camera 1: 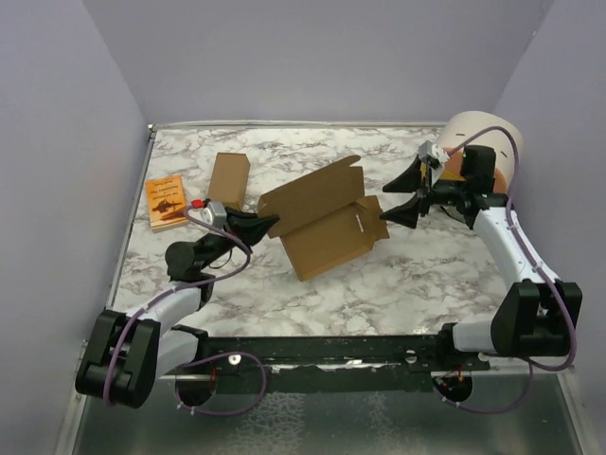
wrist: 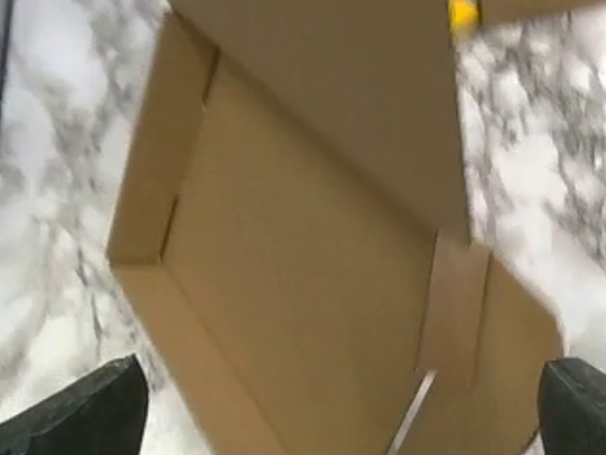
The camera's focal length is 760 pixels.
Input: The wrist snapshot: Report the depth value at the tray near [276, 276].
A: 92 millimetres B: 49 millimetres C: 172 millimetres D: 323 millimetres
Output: D
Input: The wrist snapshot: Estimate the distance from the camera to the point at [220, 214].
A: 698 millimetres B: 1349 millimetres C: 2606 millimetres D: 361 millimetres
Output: D
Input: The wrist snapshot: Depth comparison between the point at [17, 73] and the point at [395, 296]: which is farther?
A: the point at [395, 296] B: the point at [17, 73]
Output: B
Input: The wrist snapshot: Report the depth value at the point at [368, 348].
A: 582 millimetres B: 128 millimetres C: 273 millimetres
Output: C
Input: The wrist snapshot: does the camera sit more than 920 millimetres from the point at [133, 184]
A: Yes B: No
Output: B
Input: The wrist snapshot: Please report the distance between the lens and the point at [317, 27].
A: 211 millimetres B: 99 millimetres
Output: A
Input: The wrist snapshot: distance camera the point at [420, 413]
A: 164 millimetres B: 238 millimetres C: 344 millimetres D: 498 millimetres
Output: B
